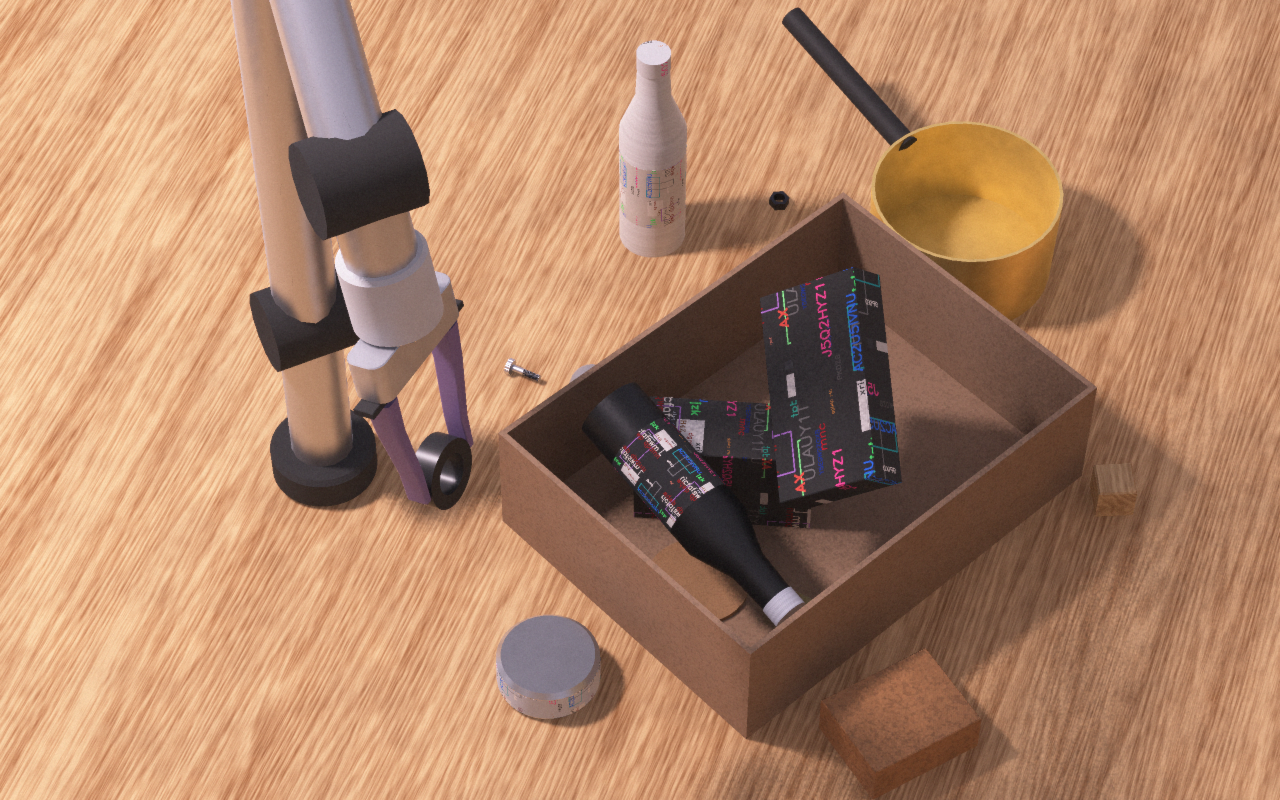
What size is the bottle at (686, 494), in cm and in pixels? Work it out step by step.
Real size ≈ 23.3 cm
Edge pixels: (603, 399), (790, 614)
Apparent size = sqrt((790 - 603)^2 + (614 - 399)^2) = 285 px
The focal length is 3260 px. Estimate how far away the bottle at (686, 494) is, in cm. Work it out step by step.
Depth = focal length * real size / apparent size = 3260 * 23.3 / 285 = 266.5 cm
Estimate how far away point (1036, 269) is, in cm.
288.6
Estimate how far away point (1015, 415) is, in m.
2.828
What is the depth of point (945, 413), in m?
2.849
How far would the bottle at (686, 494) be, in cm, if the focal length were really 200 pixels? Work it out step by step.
Depth = focal length * real size / apparent size = 200 * 23.3 / 285 = 16.4 cm
